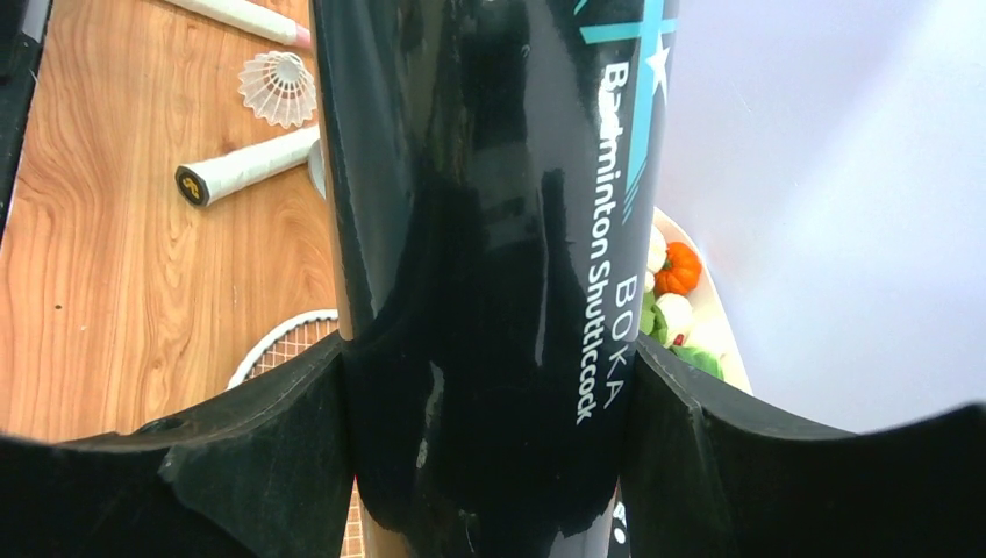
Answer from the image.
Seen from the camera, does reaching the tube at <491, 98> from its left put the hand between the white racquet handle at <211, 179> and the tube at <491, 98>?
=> Yes
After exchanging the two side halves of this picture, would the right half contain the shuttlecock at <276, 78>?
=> Yes
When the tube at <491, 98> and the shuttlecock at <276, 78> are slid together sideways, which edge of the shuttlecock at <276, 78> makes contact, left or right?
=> Right
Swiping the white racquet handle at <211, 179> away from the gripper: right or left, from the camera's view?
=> Left
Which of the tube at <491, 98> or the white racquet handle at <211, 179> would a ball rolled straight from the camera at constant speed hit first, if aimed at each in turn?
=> The tube
